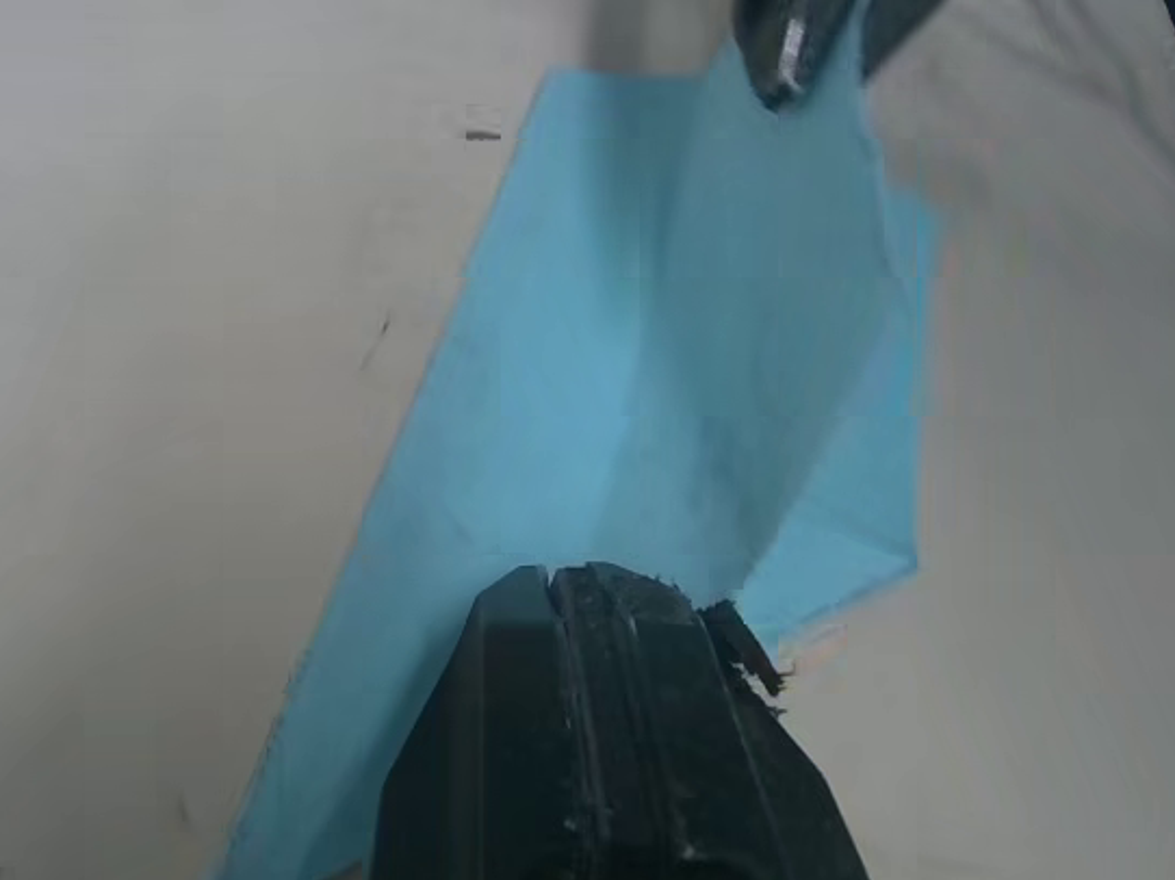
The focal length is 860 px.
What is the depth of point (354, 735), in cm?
9.0
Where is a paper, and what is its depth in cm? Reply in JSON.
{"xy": [666, 391], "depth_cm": 12.0}
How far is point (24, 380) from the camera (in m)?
0.112
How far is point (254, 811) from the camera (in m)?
0.087
